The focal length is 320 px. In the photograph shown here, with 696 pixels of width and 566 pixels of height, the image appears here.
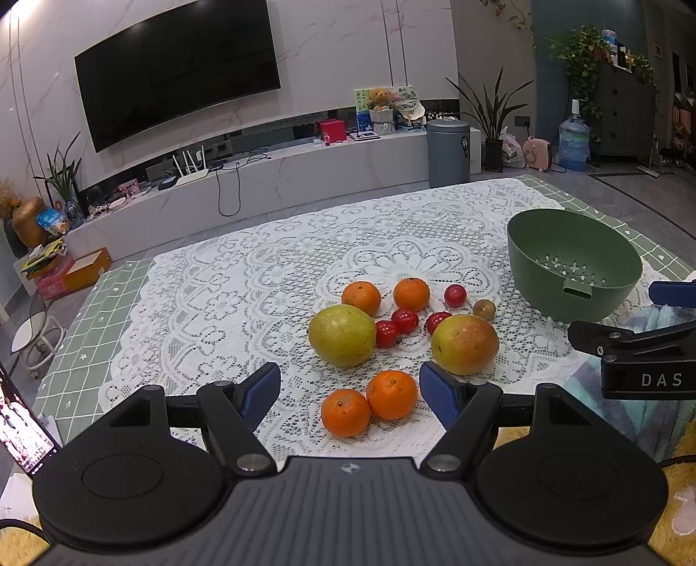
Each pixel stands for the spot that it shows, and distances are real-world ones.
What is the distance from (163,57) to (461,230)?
1.87 meters

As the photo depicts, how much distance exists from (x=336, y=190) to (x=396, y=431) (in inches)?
67.66

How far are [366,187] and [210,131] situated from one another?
3.349 ft

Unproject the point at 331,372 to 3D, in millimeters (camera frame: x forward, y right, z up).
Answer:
(342, -20, -87)

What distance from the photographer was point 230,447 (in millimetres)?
65

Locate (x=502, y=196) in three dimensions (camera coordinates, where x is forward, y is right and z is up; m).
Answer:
(0.655, 0.346, 0.214)

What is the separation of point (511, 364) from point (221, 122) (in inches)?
77.49

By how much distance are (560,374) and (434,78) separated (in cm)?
215.2

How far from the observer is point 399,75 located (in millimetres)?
1733

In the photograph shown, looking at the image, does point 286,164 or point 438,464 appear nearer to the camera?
point 438,464

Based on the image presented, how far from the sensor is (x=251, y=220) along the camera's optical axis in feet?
5.79

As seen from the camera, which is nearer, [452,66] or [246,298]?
[246,298]

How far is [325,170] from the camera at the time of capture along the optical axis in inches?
69.14

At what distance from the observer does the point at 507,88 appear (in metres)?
1.86

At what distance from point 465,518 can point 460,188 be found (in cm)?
76.9

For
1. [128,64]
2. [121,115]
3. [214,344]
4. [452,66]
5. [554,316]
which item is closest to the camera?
[554,316]

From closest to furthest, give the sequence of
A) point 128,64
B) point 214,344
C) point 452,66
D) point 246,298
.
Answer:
point 214,344
point 246,298
point 128,64
point 452,66

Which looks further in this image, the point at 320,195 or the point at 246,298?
the point at 320,195

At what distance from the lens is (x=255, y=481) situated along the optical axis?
0.05 m

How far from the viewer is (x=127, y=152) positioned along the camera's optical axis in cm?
156.0

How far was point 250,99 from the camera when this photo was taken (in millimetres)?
1621

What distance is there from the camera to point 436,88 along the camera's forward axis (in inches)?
71.97

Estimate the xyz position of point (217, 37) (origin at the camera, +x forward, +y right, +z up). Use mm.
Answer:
(1277, -732, 1401)
